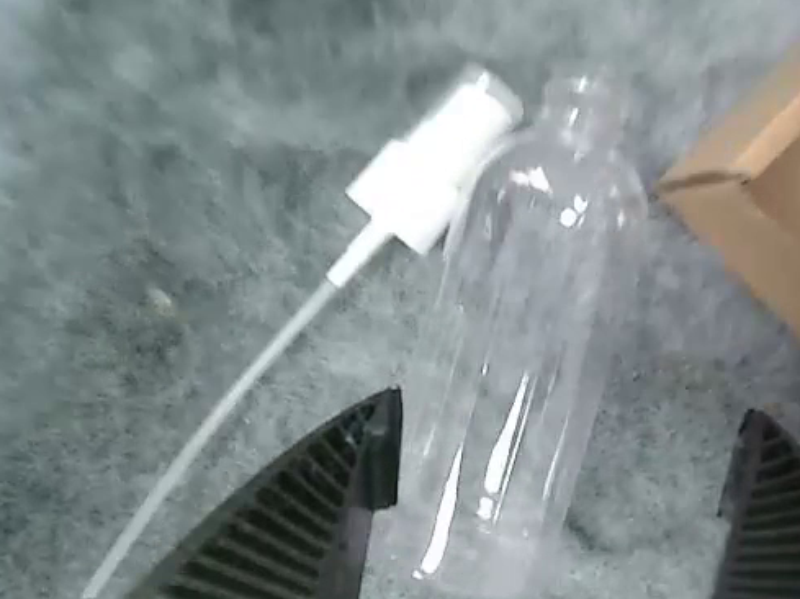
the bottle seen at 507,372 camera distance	7.4 inches.
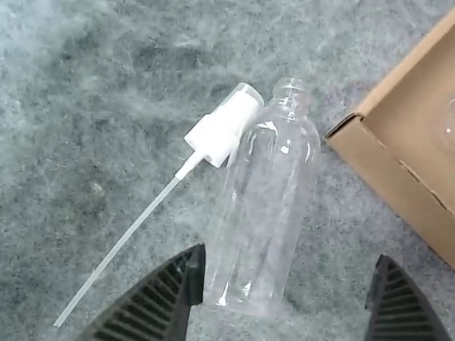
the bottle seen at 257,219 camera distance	7.9 inches.
